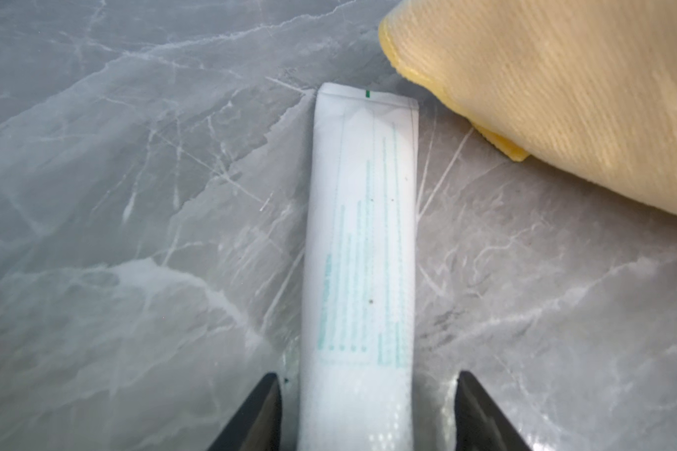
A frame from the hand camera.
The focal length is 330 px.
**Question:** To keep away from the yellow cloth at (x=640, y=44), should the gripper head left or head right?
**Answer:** Left.

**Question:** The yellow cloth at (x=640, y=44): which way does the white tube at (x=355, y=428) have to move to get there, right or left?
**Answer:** Right.

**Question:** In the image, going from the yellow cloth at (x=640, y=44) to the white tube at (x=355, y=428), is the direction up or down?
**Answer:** Down.

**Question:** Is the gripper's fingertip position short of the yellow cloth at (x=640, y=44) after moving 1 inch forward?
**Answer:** Yes.

